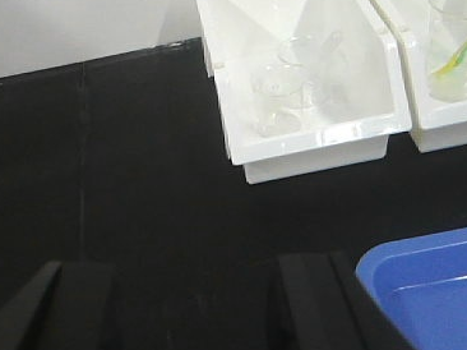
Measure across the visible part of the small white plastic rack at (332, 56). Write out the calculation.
True size ≈ 15.2 cm
Opposite edges: (215, 81), (396, 43)
Size in the image = √((396 − 215)² + (81 − 43)²) = 185 px
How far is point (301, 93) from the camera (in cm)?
63.6
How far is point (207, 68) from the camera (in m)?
0.702
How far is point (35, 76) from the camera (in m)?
0.771
